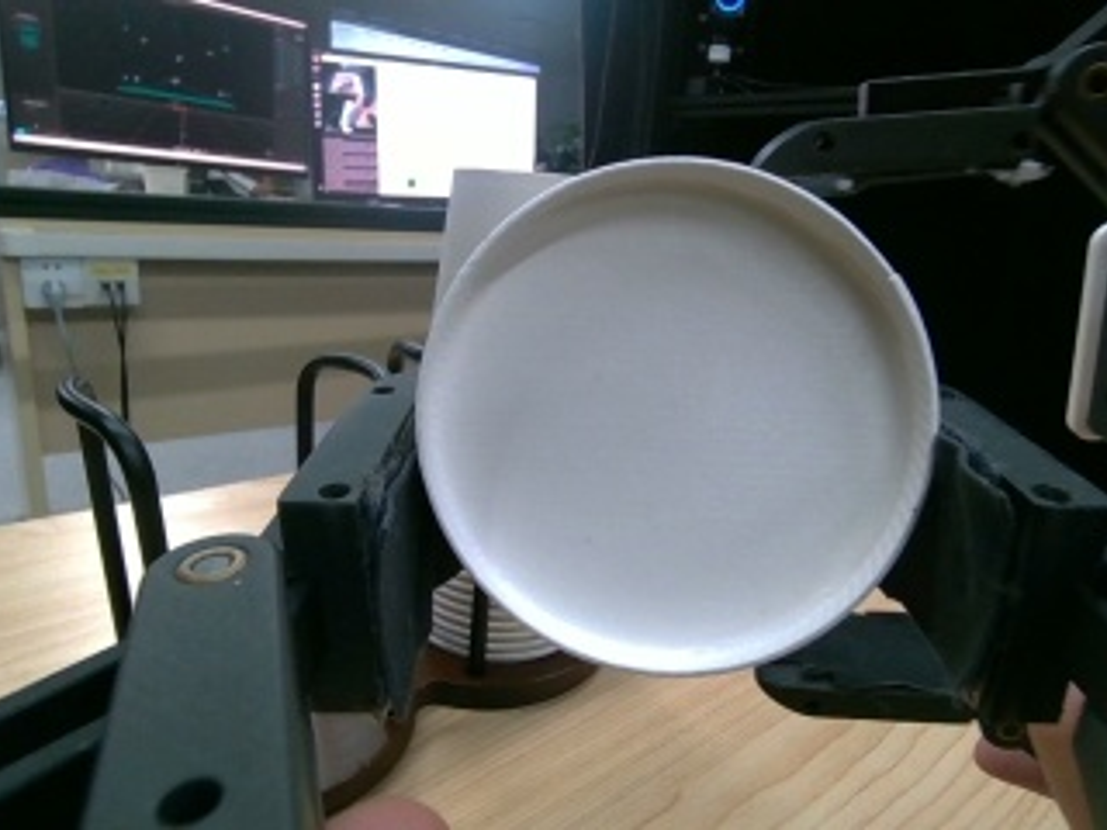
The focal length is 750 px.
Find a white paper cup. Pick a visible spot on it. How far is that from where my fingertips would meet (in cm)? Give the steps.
Where the fingertips would meet: at (644, 428), depth ≈ 11.2 cm
White paper cup: at (679, 413), depth ≈ 9.0 cm
Forward = object depth − fingertip depth = 9.0 − 11.2 = -2.2 cm
Right of the fingertips ≈ 0.2 cm
Down from the fingertips ≈ -0.2 cm
Straight-line distance = √(forward² + right² + down²) = √((-2.2)² + 0.2² + (-0.2)²) = 2.2 cm
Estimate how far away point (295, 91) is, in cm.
178.0
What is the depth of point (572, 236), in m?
0.092
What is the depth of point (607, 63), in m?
1.340
